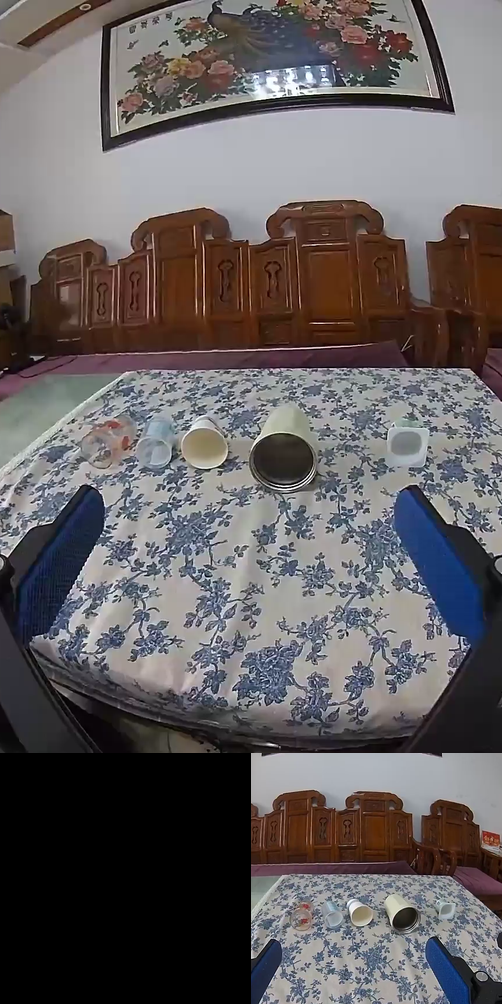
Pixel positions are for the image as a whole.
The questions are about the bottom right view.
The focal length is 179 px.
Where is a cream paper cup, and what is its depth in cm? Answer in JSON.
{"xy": [359, 912], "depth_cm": 54.1}
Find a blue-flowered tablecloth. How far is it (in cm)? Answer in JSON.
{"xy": [354, 967], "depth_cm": 39.8}
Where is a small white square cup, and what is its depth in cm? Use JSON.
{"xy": [445, 909], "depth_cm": 57.3}
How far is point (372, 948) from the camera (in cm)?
46.3
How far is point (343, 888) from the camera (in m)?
0.811
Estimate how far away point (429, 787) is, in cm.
144.2
